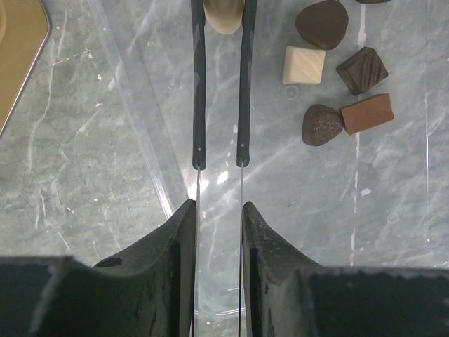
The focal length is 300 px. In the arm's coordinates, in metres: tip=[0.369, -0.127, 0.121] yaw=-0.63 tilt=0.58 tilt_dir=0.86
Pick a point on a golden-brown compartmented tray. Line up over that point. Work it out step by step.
Golden-brown compartmented tray: pixel (17, 22)
Where the gripper would land: (220, 151)
Offset right in the picture ≈ -0.123 m
Offset up in the picture ≈ 0.090 m
Picture right, in the arm's axes = (cos(yaw), sin(yaw)) = (cos(-0.63), sin(-0.63)) = (0.808, -0.589)
Picture up, in the arm's axes = (-sin(yaw), cos(yaw)) = (0.589, 0.808)
Move = offset right * picture right + offset up * picture up = -0.123 * (0.808, -0.589) + 0.090 * (0.589, 0.808) = (-0.046, 0.145) m
Target = tip + move = (0.369, -0.127) + (-0.046, 0.145) = (0.323, 0.018) m
Length of the move = sqrt((-0.046)^2 + 0.145^2) = 0.152 m
Lined up to begin with (within 0.02 m)? 0.152 >= 0.02, so no
